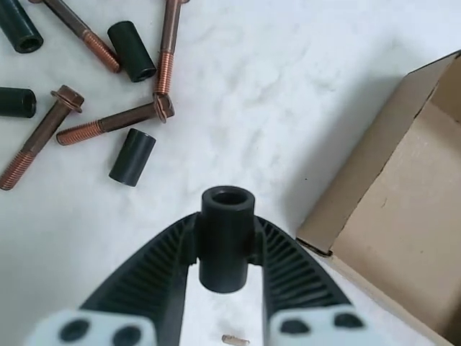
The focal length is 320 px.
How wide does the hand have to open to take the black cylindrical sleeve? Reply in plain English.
The black cylindrical sleeve is approximately 21 millimeters in width.

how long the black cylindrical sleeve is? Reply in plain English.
In the real world, the longest dimension of the black cylindrical sleeve is about 41 millimeters.

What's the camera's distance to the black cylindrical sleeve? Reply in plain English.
Relative to the camera, the black cylindrical sleeve sits at a depth of 117 millimeters.

